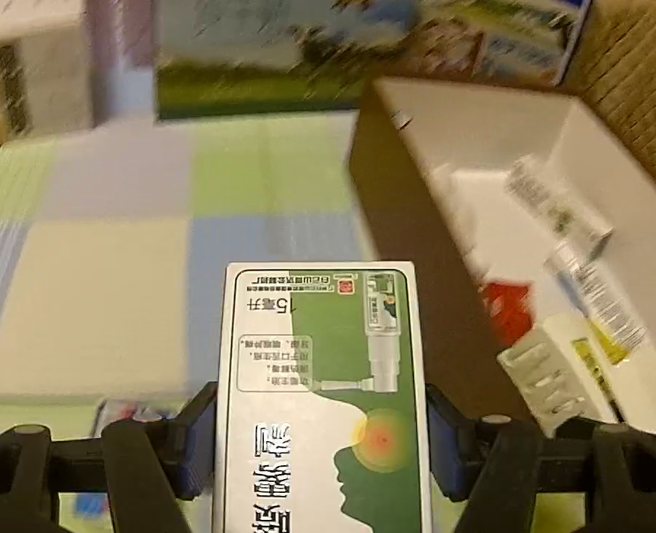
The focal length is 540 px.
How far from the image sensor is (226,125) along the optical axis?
1.861 ft

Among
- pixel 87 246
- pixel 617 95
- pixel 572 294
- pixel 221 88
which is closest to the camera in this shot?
pixel 87 246

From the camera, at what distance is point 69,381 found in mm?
336

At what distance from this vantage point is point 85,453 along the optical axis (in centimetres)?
8.6

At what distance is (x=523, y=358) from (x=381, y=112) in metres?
0.282

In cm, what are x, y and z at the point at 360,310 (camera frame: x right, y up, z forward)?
(0.9, -1.2, 14.7)

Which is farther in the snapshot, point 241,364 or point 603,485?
point 241,364

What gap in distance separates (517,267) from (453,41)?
0.973 feet

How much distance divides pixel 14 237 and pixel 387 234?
1.037 feet

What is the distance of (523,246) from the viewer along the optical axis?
503 mm

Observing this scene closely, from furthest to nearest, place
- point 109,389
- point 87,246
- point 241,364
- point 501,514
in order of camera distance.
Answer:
point 87,246
point 109,389
point 241,364
point 501,514

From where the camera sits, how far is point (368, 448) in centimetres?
12.9

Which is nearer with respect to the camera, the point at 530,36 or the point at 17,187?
the point at 17,187

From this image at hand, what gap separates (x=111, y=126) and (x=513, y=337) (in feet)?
1.466

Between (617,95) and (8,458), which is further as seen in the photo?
(617,95)

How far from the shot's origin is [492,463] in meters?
0.087

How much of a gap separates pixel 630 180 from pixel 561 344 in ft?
1.201

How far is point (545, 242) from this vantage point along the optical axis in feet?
1.682

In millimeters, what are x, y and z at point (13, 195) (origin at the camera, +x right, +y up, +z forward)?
(-293, 66, 445)

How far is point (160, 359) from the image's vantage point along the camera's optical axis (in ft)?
1.189

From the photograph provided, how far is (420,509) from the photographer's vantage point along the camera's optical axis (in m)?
0.122

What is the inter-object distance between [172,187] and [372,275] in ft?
1.229

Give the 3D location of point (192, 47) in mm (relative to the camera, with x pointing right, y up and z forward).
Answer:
(-135, 218, 500)
